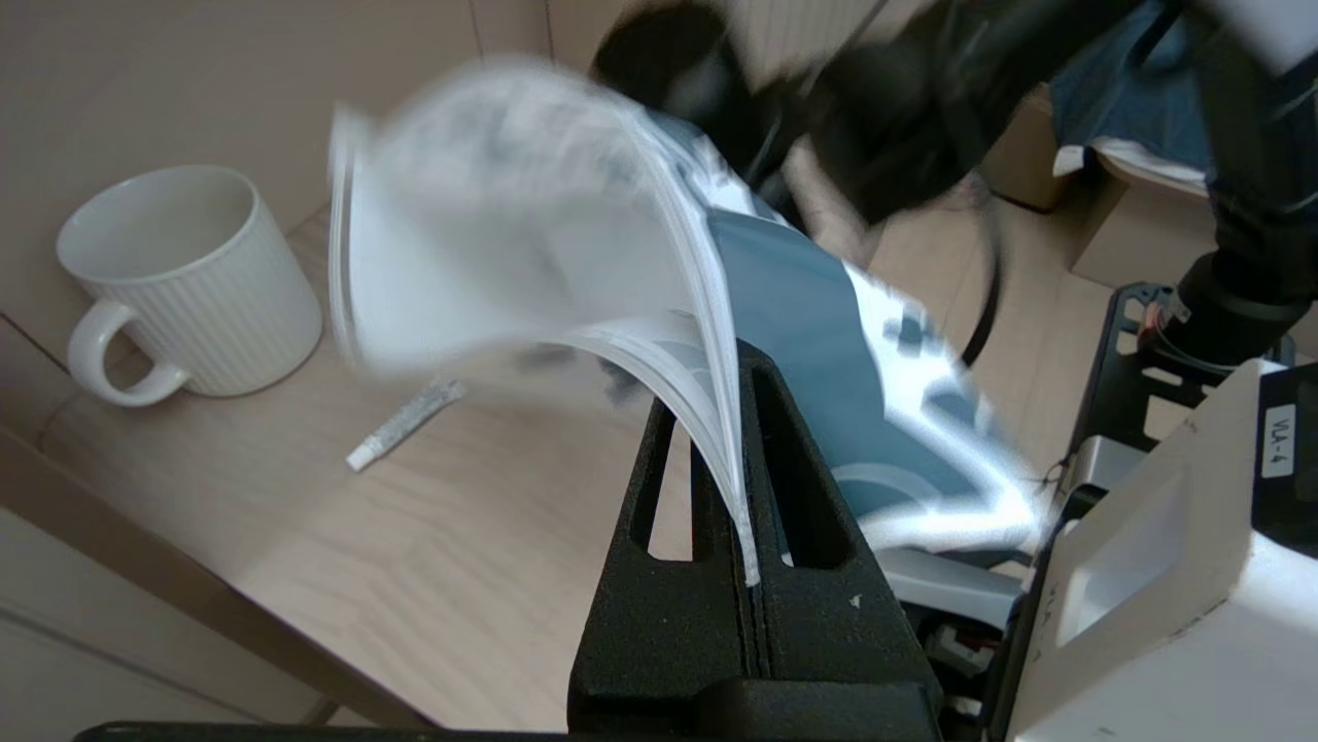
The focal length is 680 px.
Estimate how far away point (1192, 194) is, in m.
1.232
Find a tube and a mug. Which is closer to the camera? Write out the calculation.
Tube: pixel (405, 425), depth ~ 37.2 cm
Mug: pixel (189, 283), depth ~ 32.9 cm
Compare the depths: 32.9 < 37.2
Closer: mug
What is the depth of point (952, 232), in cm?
149.7
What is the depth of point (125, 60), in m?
0.380
